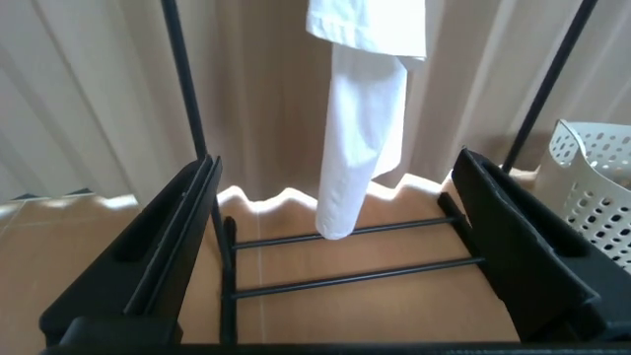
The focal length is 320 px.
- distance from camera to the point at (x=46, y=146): 36.7 inches
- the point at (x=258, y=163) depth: 40.6 inches
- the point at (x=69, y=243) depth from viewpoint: 40.0 inches
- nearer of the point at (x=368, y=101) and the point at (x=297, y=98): the point at (x=368, y=101)
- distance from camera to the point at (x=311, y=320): 33.1 inches
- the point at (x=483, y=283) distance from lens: 35.9 inches
